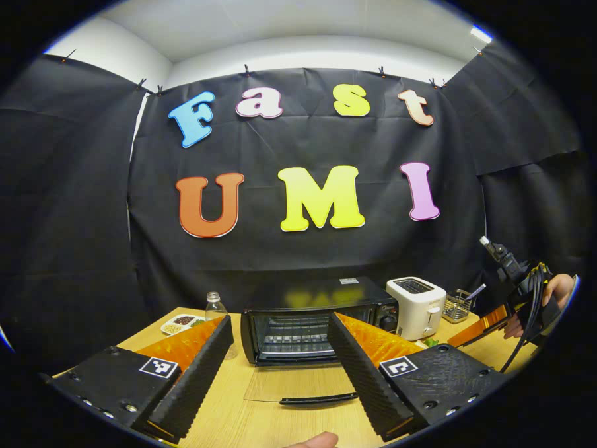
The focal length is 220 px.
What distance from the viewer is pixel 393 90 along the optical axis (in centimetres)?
81.9

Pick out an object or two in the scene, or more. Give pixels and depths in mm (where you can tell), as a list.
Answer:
- oven door [298,384]: 313 mm
- clear bottle [216,306]
- little snack dish [179,323]: 512 mm
- table [232,427]
- rack [288,334]: 467 mm

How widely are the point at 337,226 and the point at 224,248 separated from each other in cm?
45.3

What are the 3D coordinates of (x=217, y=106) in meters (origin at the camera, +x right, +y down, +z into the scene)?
(-0.374, -0.647, 0.810)

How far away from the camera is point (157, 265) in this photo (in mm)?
766

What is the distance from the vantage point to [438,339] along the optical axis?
379 mm

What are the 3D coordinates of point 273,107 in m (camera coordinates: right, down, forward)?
(-0.104, -0.615, 0.838)

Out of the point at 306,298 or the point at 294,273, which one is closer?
the point at 306,298

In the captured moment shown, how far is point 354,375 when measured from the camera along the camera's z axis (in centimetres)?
8.0

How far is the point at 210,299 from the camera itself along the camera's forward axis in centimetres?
39.1

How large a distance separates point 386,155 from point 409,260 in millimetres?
514

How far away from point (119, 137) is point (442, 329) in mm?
1453

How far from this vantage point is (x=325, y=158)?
0.840m

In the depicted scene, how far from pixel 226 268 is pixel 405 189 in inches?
32.28

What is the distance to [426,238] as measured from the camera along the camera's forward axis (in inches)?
31.00

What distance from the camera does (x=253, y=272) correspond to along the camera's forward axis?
30.89 inches

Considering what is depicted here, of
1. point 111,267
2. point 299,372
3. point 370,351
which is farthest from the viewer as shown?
point 111,267

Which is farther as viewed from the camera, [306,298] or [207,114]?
[207,114]
